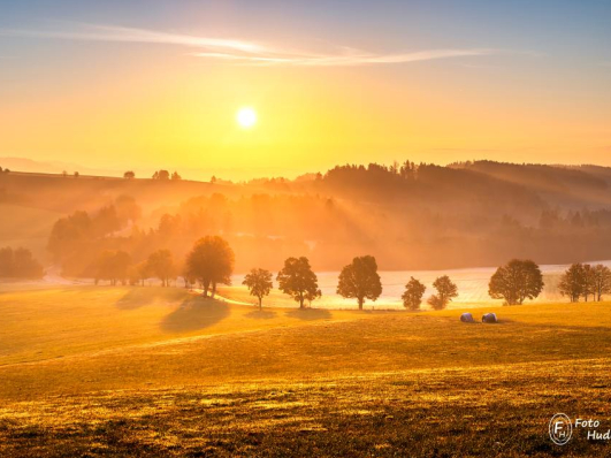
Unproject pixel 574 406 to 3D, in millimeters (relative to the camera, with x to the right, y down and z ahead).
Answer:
(12364, 8188, 23025)

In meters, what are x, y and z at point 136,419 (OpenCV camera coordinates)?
(-8.49, 9.57, 24.54)

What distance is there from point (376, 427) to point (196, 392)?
46.2ft

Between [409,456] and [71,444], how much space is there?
13974 mm

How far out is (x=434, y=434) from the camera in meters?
20.5

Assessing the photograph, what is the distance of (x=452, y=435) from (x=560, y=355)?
26851mm

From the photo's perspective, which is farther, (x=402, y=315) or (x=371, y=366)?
(x=402, y=315)

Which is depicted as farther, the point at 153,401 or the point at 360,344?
the point at 360,344

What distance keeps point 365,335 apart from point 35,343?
4815 cm

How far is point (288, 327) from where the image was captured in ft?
231

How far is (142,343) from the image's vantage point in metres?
65.7

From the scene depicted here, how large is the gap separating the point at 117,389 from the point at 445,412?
2456 centimetres

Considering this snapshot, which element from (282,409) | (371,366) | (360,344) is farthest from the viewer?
(360,344)

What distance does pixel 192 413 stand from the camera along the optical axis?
25437mm

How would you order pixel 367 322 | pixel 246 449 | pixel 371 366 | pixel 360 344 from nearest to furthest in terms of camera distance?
pixel 246 449
pixel 371 366
pixel 360 344
pixel 367 322

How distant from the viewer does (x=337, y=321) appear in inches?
2929

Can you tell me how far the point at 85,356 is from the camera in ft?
180

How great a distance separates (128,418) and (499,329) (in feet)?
153

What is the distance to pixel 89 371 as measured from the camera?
4509 centimetres

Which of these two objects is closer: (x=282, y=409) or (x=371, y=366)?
(x=282, y=409)

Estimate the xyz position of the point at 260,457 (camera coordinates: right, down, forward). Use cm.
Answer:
(-173, 877, 1888)

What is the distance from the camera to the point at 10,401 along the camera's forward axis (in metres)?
33.4

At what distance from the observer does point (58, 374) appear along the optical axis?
145ft
